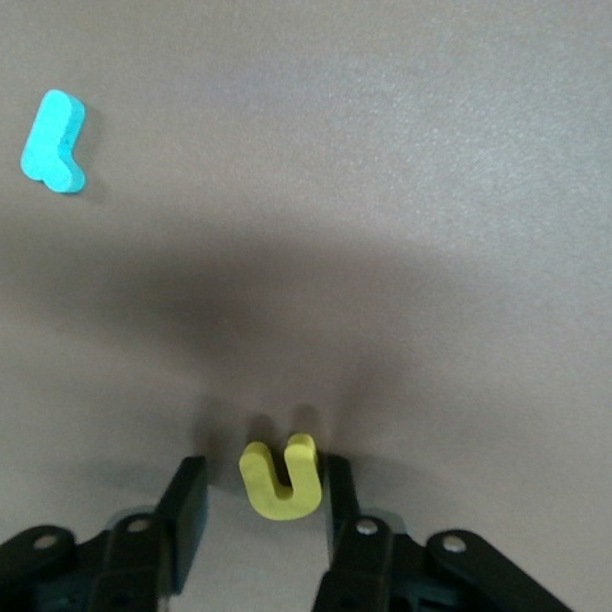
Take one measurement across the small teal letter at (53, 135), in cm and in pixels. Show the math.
Physical span ≈ 2.8 cm
Edge pixels: (53, 89), (53, 191)
Apparent span = 191 - 89 = 102 px
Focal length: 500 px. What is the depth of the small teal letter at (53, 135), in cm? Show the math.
Depth = focal length * physical span / apparent span = 500 * 2.8 / 102 = 13.7 cm
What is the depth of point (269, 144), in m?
0.14
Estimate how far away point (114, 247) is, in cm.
15.2
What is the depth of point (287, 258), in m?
0.15
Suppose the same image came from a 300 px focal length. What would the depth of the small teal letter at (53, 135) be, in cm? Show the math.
Depth = focal length * physical span / apparent span = 300 * 2.8 / 102 = 8.2 cm
